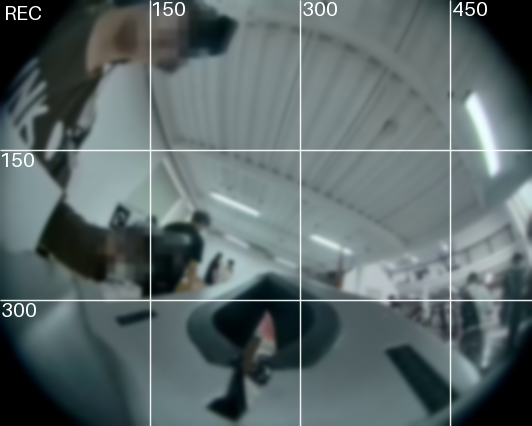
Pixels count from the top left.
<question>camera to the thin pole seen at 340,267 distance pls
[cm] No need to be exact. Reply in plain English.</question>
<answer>77 centimeters from the camera.</answer>
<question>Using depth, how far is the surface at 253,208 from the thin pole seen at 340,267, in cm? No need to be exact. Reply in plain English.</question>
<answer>Straight line: 204 centimeters.</answer>
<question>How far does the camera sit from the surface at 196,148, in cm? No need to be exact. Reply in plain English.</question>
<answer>Approximately 199 centimeters.</answer>
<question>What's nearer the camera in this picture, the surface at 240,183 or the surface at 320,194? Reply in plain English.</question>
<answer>The surface at 320,194, it seems.</answer>
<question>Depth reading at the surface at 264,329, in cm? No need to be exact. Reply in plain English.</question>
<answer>196 centimeters from the camera.</answer>
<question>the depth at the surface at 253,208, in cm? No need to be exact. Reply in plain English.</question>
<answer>About 258 centimeters.</answer>
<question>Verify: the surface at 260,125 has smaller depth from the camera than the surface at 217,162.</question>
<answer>yes</answer>
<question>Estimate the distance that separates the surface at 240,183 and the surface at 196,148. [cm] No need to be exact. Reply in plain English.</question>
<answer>Close to 109 centimeters.</answer>
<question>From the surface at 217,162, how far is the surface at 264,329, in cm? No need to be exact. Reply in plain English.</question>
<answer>About 328 centimeters.</answer>
